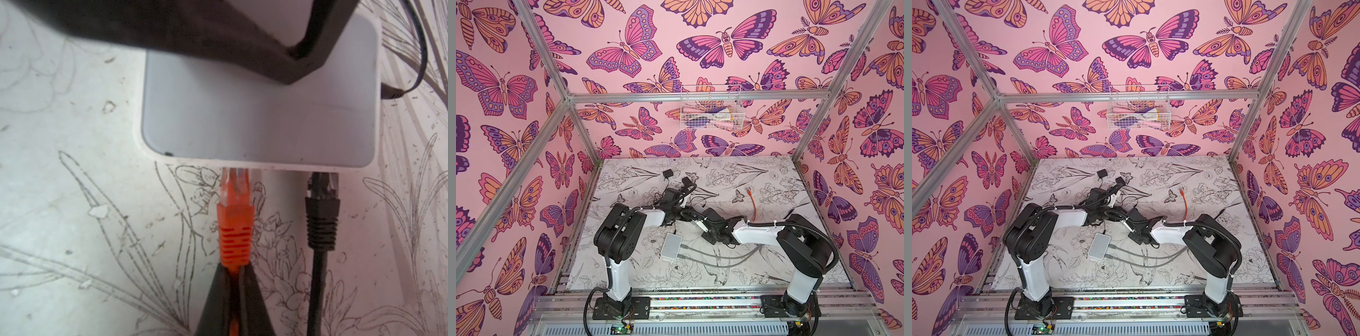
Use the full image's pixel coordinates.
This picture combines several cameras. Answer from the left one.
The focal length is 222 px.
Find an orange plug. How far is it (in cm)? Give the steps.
Location: (235, 225)
Endpoints: (218, 221), (254, 222)
Size in pixels = √((254 − 218)² + (222 − 221)²) = 36 px
True size ≈ 1.4 cm
Depth = focal length × true size / size in pixels = 222 × 1.4 / 36 = 8.6 cm
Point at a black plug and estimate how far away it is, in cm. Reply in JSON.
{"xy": [322, 218], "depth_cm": 9.9}
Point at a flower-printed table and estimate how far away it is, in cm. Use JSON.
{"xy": [26, 195], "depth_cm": 7.6}
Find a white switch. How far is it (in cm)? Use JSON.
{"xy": [247, 119], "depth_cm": 7.9}
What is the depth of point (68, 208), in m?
0.08
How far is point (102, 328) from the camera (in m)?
0.08
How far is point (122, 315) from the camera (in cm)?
8.5
